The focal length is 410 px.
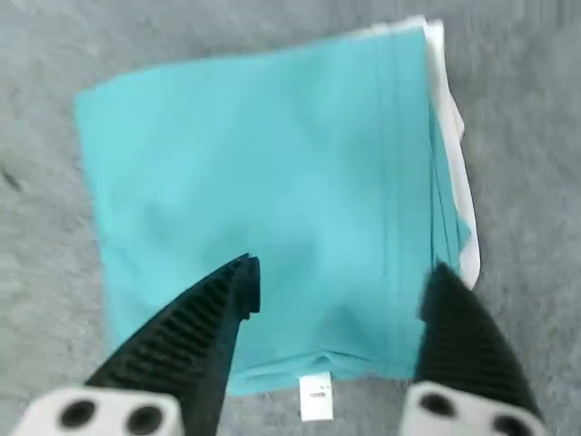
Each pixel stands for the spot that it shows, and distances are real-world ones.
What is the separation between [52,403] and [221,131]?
0.424 ft

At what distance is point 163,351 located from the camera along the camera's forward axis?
91 millimetres

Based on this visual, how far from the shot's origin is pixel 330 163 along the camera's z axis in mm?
180

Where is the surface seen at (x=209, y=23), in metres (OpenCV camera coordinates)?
(-0.038, -0.095, 0.208)

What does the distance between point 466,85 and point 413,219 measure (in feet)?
0.278

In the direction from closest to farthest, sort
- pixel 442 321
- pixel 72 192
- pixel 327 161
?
pixel 442 321 → pixel 327 161 → pixel 72 192

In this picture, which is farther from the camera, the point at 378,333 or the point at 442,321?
the point at 378,333

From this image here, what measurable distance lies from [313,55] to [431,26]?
0.058 meters

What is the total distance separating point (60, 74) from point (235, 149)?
10.5 cm

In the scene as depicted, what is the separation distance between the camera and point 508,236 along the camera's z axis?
0.222 meters

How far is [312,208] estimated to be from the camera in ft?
0.594

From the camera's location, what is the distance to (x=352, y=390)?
0.231m

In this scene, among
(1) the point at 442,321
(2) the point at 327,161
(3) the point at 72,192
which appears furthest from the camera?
(3) the point at 72,192

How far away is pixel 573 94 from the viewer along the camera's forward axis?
0.214 m

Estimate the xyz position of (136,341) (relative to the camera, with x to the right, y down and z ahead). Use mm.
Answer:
(-33, 29, 93)

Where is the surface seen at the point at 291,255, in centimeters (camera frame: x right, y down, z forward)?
(0.3, 1.9, 18.2)

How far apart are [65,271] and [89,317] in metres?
0.028

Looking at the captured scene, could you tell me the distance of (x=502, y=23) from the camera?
0.689ft

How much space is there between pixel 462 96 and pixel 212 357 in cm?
18.7

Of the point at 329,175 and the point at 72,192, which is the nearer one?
the point at 329,175

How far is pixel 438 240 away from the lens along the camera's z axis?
18.1cm

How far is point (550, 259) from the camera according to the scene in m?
0.224
